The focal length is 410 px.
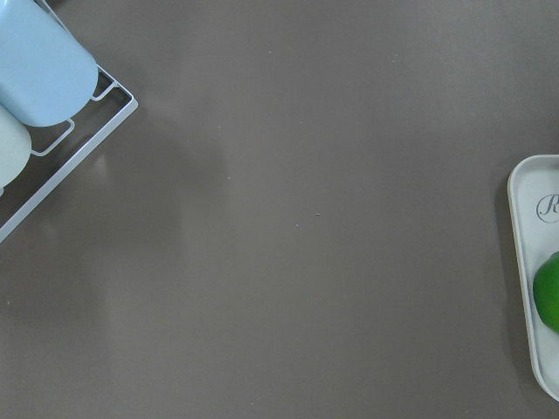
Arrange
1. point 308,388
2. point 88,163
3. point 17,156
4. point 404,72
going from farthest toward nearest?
1. point 404,72
2. point 88,163
3. point 308,388
4. point 17,156

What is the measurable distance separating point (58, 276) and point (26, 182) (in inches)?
3.73

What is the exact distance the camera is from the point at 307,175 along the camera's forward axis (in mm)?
381

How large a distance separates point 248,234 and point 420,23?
0.920ft

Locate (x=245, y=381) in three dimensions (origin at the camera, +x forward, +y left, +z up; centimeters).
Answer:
(34.2, 2.9, -14.3)

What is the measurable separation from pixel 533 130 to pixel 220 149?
0.997ft

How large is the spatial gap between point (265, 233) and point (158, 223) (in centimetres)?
9.7

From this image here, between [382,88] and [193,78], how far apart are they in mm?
186

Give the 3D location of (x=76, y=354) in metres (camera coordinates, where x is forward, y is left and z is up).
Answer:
(0.344, 0.173, -0.122)

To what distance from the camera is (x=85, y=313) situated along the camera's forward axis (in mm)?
352

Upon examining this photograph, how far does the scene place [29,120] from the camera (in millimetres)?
294

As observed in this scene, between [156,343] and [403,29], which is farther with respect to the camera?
[403,29]

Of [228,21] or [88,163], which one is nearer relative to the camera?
[88,163]

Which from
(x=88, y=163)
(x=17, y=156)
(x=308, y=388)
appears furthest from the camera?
(x=88, y=163)

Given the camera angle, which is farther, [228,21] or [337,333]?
[228,21]

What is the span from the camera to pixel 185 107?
0.394 metres

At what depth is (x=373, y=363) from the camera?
1.137 ft

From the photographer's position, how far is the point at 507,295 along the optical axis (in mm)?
360

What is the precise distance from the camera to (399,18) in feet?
1.373

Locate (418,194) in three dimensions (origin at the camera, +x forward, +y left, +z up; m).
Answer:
(0.379, -0.129, 0.017)

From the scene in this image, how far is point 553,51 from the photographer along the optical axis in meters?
0.414

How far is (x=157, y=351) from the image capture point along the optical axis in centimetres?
34.6

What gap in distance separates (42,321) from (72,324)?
0.026 m
